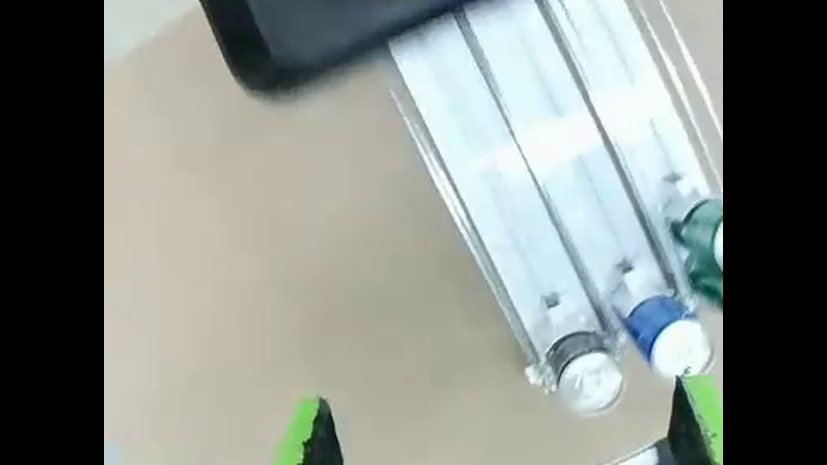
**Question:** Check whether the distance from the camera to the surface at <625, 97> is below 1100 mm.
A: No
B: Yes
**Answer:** B: Yes

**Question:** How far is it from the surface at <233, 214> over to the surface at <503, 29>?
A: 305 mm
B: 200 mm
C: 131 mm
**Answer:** A: 305 mm

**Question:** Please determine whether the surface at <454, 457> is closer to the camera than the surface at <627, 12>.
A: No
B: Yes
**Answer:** A: No

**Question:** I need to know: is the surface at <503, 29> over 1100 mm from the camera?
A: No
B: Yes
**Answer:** A: No

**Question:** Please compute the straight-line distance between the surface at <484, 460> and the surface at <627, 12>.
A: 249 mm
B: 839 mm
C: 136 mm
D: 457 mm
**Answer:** D: 457 mm

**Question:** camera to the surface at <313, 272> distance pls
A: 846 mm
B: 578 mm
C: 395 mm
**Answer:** B: 578 mm

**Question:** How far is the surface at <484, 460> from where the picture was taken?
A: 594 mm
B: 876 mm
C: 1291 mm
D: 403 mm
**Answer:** A: 594 mm

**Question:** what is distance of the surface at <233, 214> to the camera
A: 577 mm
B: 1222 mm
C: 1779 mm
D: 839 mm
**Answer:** A: 577 mm

